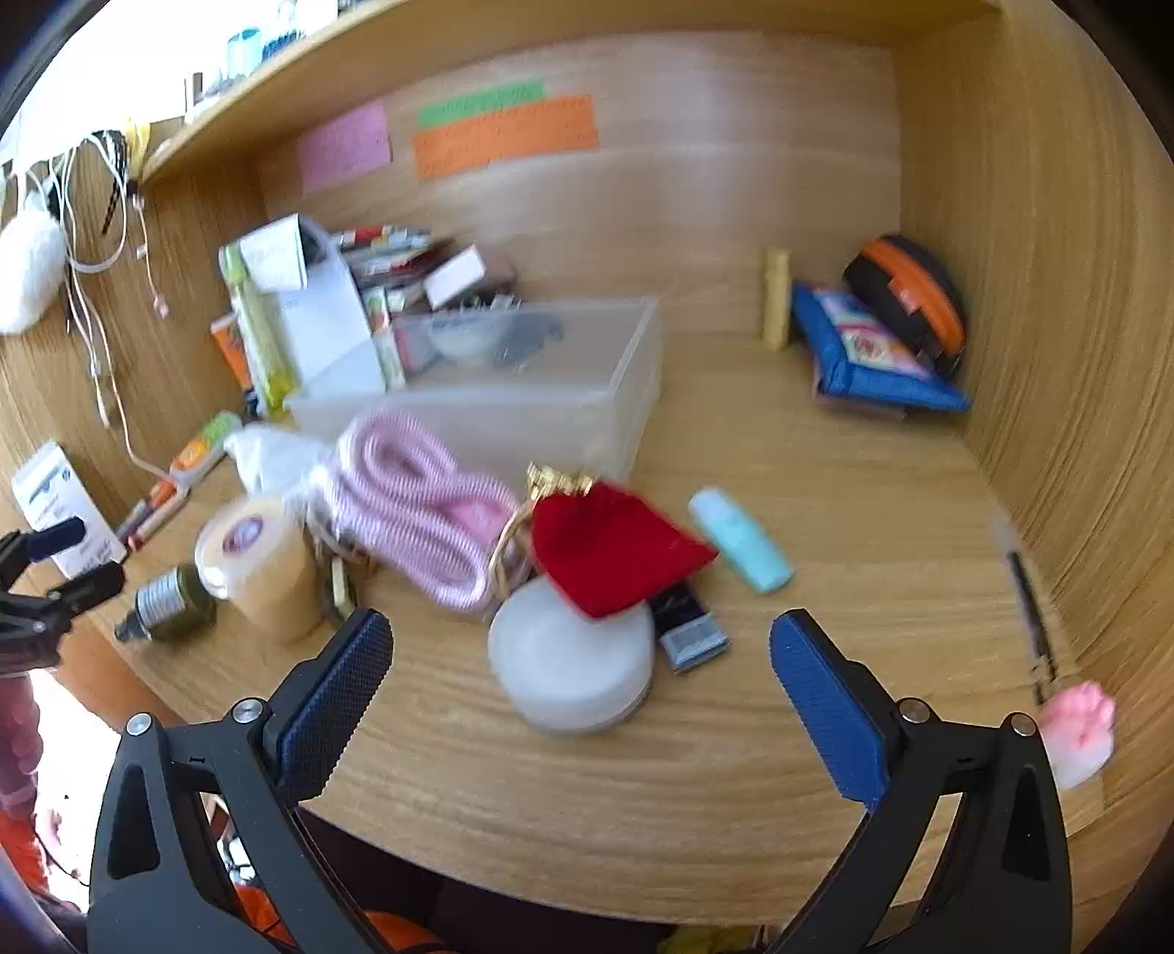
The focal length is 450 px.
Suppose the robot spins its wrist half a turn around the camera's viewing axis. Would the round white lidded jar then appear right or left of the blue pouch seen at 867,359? Right.
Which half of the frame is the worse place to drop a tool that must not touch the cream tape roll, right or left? Left.
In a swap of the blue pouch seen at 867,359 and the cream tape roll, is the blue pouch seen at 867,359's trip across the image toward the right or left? Left.
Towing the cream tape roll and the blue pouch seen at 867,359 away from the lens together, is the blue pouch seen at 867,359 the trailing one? No.
